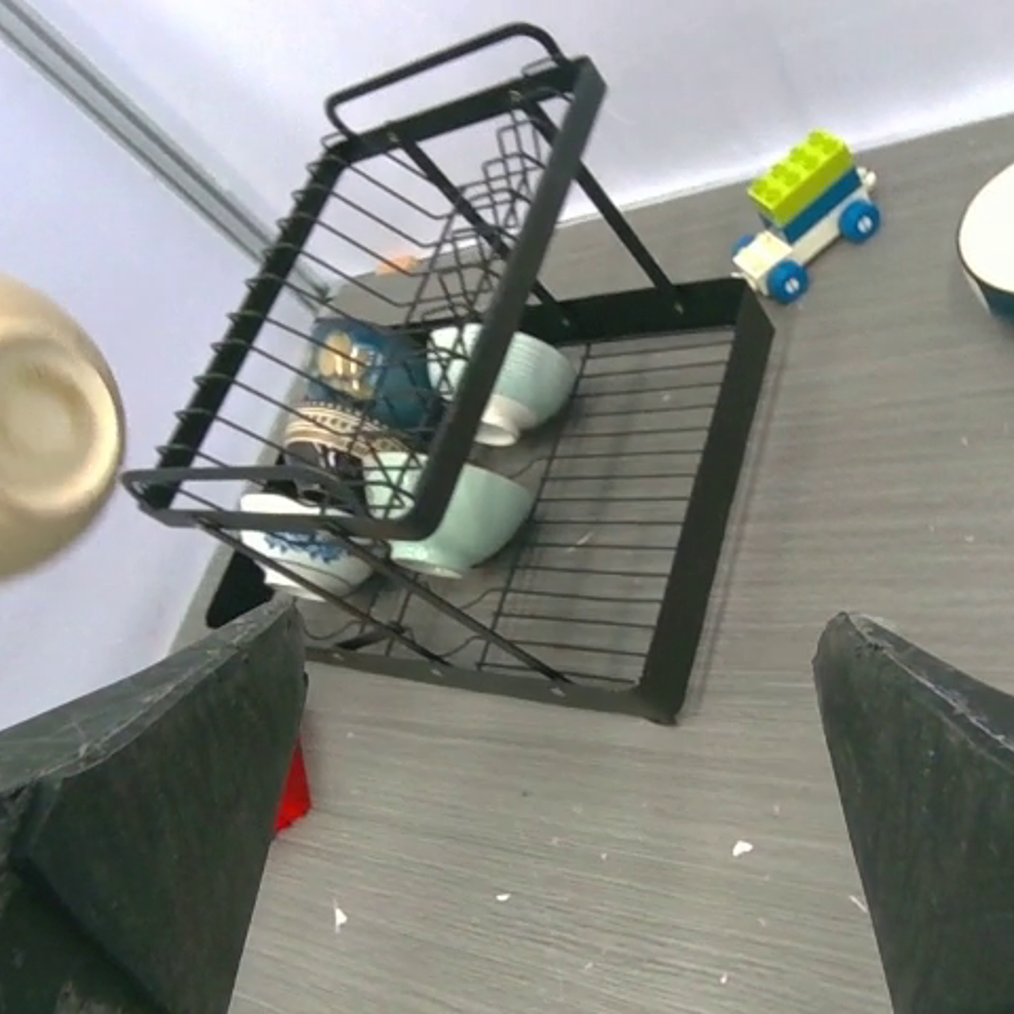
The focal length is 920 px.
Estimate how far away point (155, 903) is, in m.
0.096
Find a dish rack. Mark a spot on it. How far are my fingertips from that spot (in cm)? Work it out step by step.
Where the fingertips would meet: pixel (557, 629), depth ~ 14.9 cm
Dish rack: pixel (565, 624), depth ~ 60.3 cm
Forward = object depth - fingertip depth = 60.3 - 14.9 = 45.4 cm
Right of the fingertips ~ -0.4 cm
Down from the fingertips ~ 5.1 cm
Straight-line distance = sqrt(forward**2 + right**2 + down**2) = sqrt(45.4**2 + (-0.4)**2 + 5.1**2) = 45.7 cm
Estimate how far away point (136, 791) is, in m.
0.092
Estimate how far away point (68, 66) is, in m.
0.822
